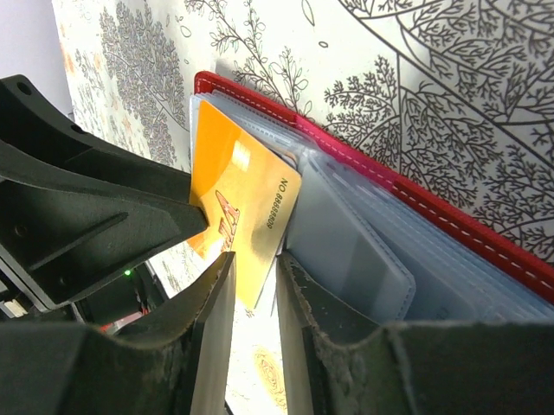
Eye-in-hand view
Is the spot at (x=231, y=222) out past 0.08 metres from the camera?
Yes.
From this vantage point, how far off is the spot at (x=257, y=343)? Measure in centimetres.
21.7 centimetres.
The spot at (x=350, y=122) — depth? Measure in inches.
4.4 inches.
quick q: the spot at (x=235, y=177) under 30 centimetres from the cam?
Yes.
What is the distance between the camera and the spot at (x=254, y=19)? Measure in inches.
5.2 inches.
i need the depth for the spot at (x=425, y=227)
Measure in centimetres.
9.9 centimetres.
